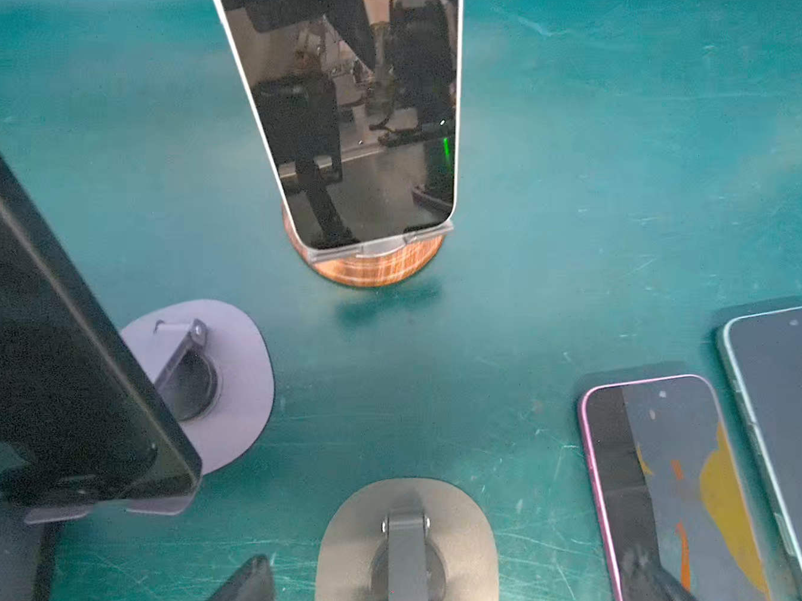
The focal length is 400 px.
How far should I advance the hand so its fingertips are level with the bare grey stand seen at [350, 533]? The bare grey stand seen at [350, 533] is 0.07 m ahead.
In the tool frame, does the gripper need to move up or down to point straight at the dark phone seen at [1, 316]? To aim directly at the dark phone seen at [1, 316], the end effector must shift, in its own frame, up.
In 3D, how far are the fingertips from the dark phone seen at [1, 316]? Estimated at 0.12 m.
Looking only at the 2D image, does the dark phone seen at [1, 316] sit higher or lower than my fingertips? In the 2D image, the dark phone seen at [1, 316] appears higher than the fingertips.
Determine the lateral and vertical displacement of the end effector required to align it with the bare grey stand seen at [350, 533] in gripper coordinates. The in-plane displacement from the gripper axis to the bare grey stand seen at [350, 533] amounts to 0.04 m to the left and 0.07 m down.
